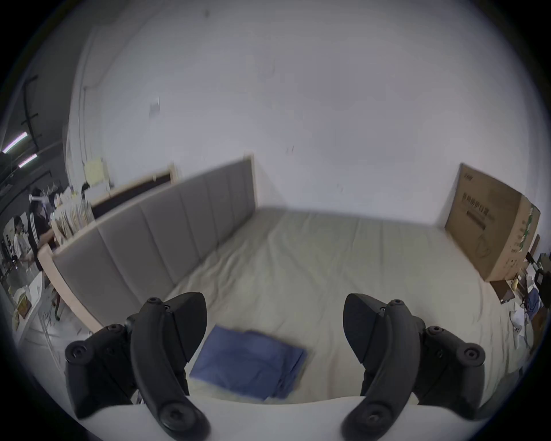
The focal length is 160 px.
The z-distance from the camera to pixel 415,231 is 0.78 m.
Pixel 260,156 lies at roughly 1.06 m from the camera.
The straight-line distance between pixel 331,136 and pixel 321,177 is 0.27 m.
